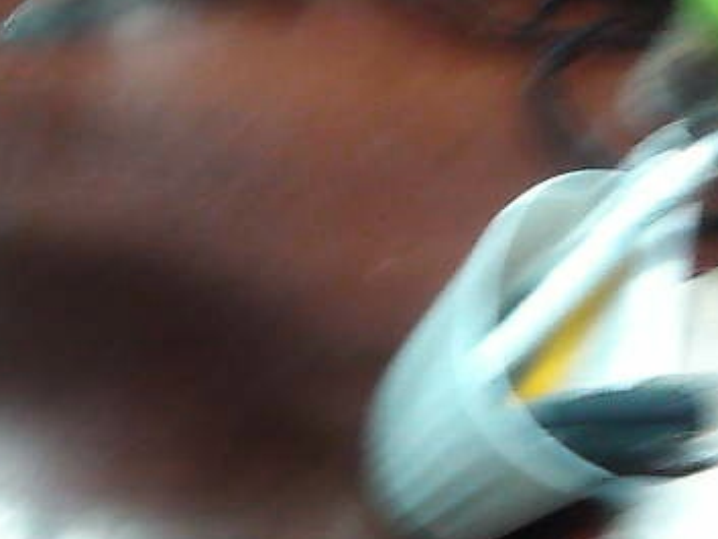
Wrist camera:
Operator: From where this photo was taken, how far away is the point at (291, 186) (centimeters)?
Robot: 37.2 centimeters
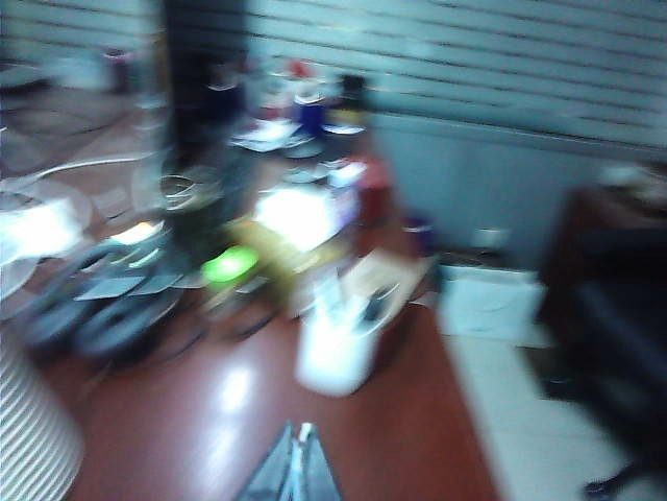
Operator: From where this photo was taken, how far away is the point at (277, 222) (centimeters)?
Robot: 77.1 centimeters
